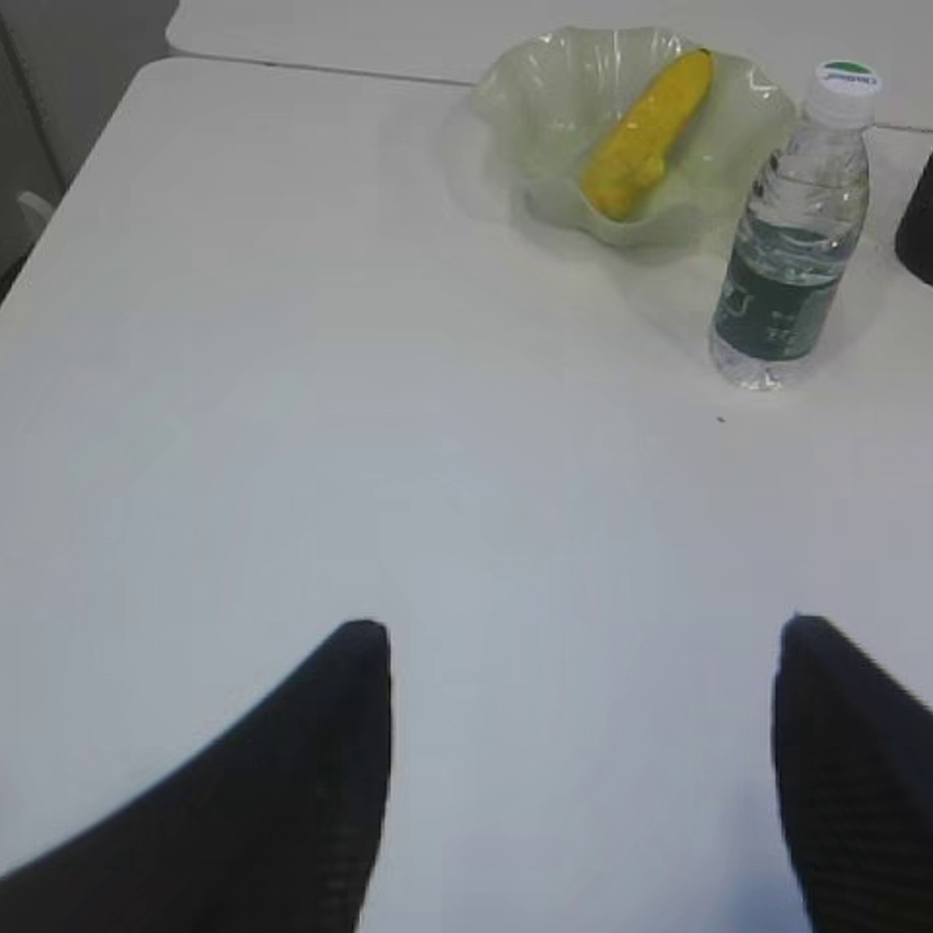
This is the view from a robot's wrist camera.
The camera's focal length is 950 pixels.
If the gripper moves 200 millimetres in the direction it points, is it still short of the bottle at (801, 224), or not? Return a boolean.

true

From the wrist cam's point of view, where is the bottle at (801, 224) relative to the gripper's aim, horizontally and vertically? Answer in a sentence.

Jog 108 millimetres to the right and 2 millimetres up.

